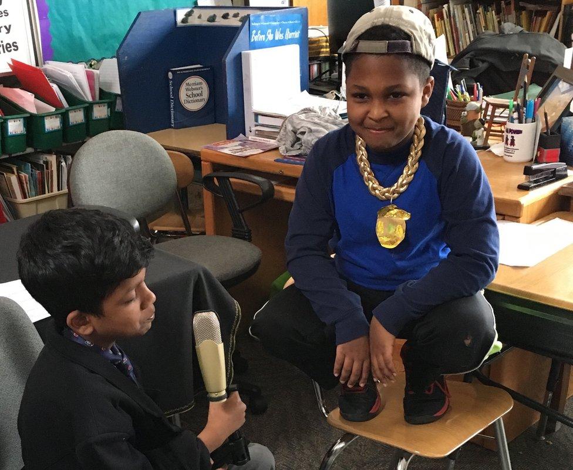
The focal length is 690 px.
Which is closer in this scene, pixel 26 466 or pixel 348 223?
pixel 26 466

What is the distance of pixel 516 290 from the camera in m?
1.43

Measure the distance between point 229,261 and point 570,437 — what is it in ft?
3.90

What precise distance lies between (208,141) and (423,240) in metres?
1.65

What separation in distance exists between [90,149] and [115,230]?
1.32 metres

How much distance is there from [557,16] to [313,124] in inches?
94.8

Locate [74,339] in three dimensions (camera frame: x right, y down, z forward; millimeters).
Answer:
(-342, 169, 1108)

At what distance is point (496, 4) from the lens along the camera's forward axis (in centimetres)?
443

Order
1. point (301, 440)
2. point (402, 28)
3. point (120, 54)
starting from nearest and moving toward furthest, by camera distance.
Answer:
point (402, 28), point (301, 440), point (120, 54)

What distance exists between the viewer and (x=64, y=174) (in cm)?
322

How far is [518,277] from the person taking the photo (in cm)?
149

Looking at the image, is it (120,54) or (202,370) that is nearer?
(202,370)

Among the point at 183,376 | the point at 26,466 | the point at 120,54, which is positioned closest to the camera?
the point at 26,466

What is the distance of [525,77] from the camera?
6.94 feet

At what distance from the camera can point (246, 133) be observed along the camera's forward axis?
275cm

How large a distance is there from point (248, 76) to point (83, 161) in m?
0.74

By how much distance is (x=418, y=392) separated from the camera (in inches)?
51.7

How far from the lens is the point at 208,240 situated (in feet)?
8.00

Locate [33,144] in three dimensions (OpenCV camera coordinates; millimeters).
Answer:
(-1119, -399, 3045)

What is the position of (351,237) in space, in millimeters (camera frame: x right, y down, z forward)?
(137, 6, 1454)

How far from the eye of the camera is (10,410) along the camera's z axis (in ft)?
4.18

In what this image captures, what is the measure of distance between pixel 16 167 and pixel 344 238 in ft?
6.99

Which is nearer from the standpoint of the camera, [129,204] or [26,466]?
[26,466]
